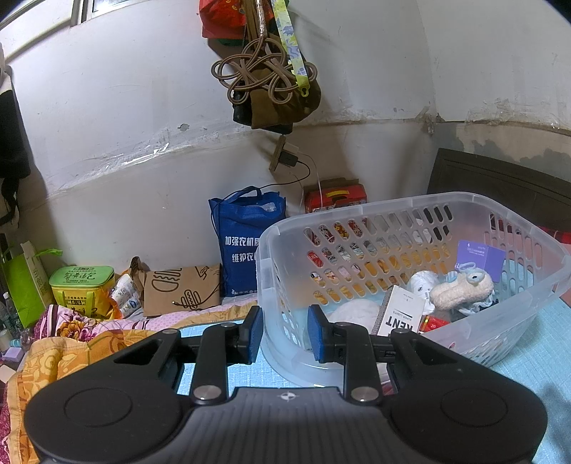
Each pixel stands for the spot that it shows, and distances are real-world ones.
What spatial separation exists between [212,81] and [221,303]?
2.551 feet

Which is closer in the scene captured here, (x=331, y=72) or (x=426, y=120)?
(x=331, y=72)

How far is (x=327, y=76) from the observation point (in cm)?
85.7

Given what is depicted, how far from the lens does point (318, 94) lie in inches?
27.18

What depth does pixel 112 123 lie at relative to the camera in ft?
2.30

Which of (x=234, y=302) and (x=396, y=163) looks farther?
(x=396, y=163)

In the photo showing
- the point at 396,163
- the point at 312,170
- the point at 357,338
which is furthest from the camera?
the point at 396,163

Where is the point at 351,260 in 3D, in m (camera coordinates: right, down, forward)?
(0.071, 0.008, 0.278)

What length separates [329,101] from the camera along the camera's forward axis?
0.90m

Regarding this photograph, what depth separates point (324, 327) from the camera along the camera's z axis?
0.10 meters

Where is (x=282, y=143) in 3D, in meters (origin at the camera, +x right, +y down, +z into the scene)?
(-0.008, -0.382, 0.886)

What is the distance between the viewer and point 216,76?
2.020ft

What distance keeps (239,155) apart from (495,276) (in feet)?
2.80

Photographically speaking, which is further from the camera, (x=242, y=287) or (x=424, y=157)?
(x=424, y=157)

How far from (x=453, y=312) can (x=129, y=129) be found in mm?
987

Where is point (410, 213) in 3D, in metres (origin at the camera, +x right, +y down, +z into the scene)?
(0.141, -0.043, 0.273)

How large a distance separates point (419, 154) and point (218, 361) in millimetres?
1325

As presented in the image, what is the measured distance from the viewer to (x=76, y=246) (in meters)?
0.80

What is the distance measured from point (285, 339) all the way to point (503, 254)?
0.26m

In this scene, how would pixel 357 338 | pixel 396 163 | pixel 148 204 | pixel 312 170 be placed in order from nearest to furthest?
pixel 357 338, pixel 148 204, pixel 312 170, pixel 396 163

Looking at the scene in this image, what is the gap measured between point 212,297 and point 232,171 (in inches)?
17.59

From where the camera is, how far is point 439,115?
1027 millimetres

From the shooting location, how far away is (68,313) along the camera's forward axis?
2.123ft
